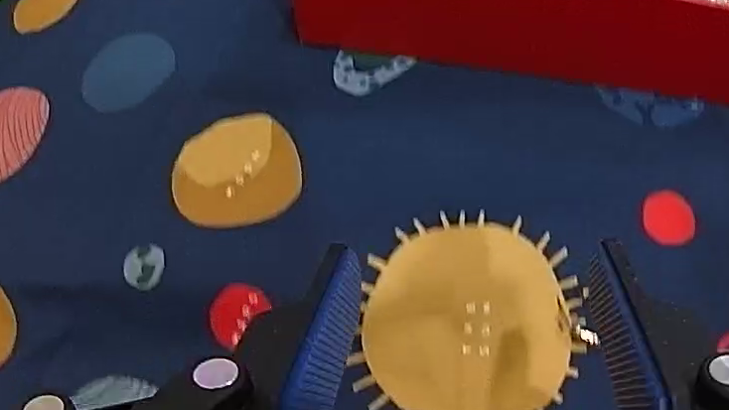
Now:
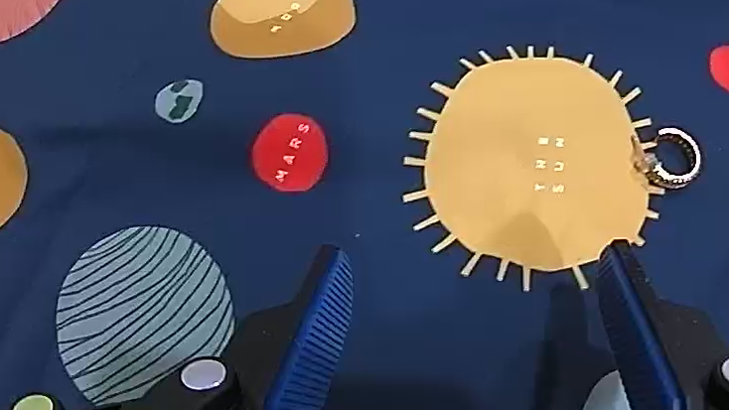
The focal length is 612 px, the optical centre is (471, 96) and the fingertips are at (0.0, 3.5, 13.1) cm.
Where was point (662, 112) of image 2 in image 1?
[589, 271]
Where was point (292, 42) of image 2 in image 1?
[244, 209]
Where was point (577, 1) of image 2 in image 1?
[511, 159]
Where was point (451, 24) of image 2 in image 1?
[389, 190]
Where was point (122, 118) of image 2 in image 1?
[95, 281]
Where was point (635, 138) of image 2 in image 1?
[560, 299]
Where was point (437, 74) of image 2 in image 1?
[373, 245]
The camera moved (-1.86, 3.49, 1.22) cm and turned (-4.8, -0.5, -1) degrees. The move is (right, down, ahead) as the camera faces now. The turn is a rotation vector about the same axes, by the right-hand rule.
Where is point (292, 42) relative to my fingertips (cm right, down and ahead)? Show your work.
In image 1: (244, 209)
Lens distortion: too large to triangulate
Depth ≈ 17.5 cm
Right of the camera ≈ -5.3 cm
Down from the camera ≈ -1.6 cm
Offset = (right, down, depth) - fingertips = (-5.3, -1.6, 17.5) - (0.0, 3.5, 13.1) = (-5.3, -5.1, 4.4) cm
Would the fingertips close on that exact spot? no
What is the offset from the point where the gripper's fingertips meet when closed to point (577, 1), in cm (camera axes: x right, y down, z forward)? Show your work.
In image 1: (511, 159)
Lens distortion: small
Without the rotation = (511, 159) rotated by (4.8, 0.5, 1) degrees = (515, 108)
Shift in y = 108 - 1 = 107 px
Pixels from centre = 108 - 96 = 12 px
Depth = (focal length × move down - pixels from centre × move ahead) / shift = (612 × 3.49 - 12 × 1.22) / 107 = (2135.88 - 14.64) / 107 = 2121.24 / 107 = 19.8 cm
Right of the camera = (x - centre x) × depth / focal length = (577 - 471) × 19.8 / 612 = 3.4 cm
Down from the camera = (y - centre y) × depth / focal length = (1 - 96) × 19.8 / 612 = -3.1 cm
Offset = (right, down, depth) - fingertips = (3.4, -3.1, 19.8) - (0.0, 3.5, 13.1) = (3.4, -6.6, 6.7) cm
Would the fingertips close on that exact spot? no
